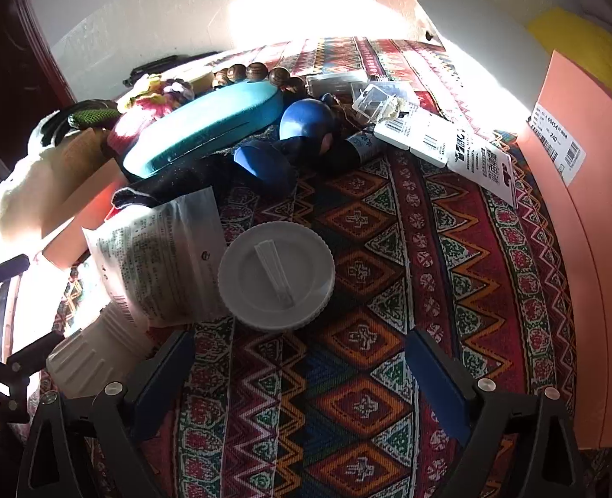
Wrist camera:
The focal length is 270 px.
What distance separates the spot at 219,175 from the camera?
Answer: Around 8.1 in
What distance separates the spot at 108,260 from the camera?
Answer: Around 6.0 in
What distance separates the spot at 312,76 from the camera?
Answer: Around 11.3 in
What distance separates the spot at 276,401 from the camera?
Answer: Around 5.2 in
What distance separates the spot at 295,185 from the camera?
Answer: Around 8.6 in
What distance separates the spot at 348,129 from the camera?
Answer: Around 8.6 in
